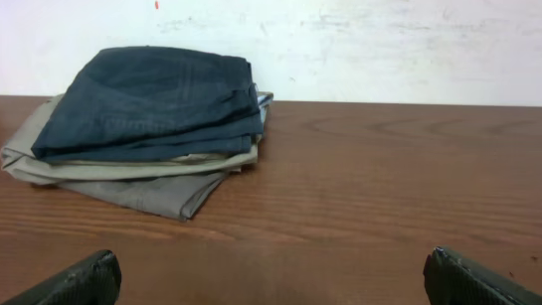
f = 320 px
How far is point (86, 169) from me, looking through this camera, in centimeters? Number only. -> 35.4
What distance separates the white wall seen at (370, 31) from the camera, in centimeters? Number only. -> 54.0
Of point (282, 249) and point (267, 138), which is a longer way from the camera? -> point (267, 138)
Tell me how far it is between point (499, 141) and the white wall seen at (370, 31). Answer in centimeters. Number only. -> 27.0
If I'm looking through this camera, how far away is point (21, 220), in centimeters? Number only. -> 33.7
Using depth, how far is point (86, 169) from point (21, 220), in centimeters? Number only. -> 8.0
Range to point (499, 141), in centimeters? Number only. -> 49.7
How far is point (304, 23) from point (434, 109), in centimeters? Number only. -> 28.7
